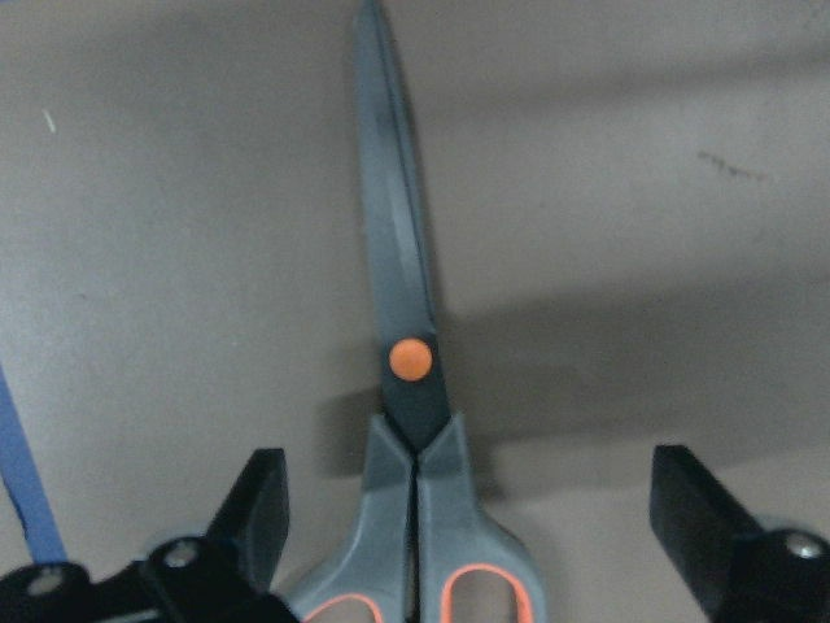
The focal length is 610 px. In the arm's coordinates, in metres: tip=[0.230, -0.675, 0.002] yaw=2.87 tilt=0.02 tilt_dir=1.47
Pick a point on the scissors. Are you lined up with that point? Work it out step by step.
Scissors: at (422, 522)
Where the gripper would land: (469, 457)
Error right in the image ≈ -0.012 m
Error up in the image ≈ -0.010 m
Image right, in the arm's axes = (cos(yaw), sin(yaw)) = (cos(2.87), sin(2.87)) = (-0.963, 0.268)
Image up, in the arm's axes = (-sin(yaw), cos(yaw)) = (-0.268, -0.963)
Move = error right × image right + error up × image up = -0.012 × (-0.963, 0.268) + (-0.010) × (-0.268, -0.963) = (0.014, 0.006) m
Target = tip + move = (0.230, -0.675) + (0.014, 0.006) = (0.244, -0.669) m
Length of the move = √(0.014² + 0.006²) = 0.015 m
Lined up (within 0.02 m)? 0.015 < 0.02, so yes
